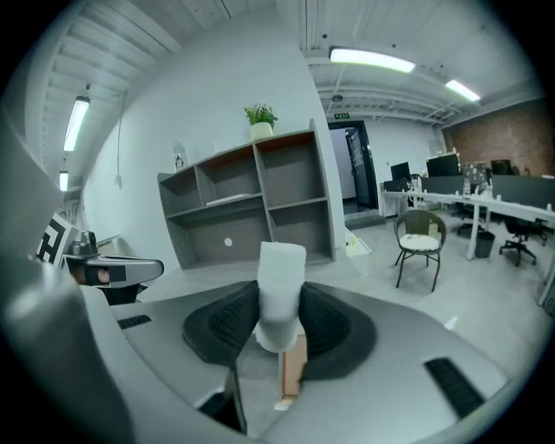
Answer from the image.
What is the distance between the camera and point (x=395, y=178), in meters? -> 2.09 m
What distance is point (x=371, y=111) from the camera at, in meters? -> 2.09 m
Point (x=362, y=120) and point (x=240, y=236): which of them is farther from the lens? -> point (x=362, y=120)
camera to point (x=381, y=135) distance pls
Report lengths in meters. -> 2.36 m
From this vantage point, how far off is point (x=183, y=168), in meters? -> 0.59 m
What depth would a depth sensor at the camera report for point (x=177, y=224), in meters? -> 0.68 m
